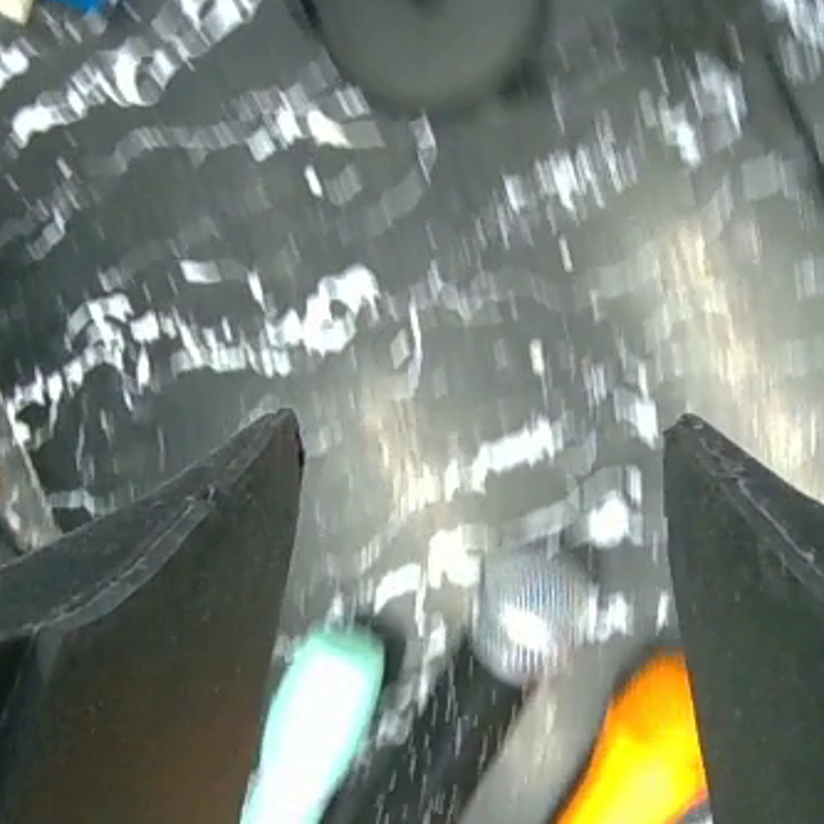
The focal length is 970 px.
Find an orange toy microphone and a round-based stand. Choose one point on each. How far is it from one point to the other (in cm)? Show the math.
Orange toy microphone: at (644, 780), depth ≈ 38.8 cm
Round-based stand: at (446, 53), depth ≈ 44.4 cm
Gap across the image ≈ 31.7 cm
Depth gap = 44.4 - 38.8 = 5.6 cm
Straight-line distance = √(gap across the image² + depth gap²) = √(31.7² + 5.6²) = 32.2 cm
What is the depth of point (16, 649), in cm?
6.2
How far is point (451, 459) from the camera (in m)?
0.452
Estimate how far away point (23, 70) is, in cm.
49.6
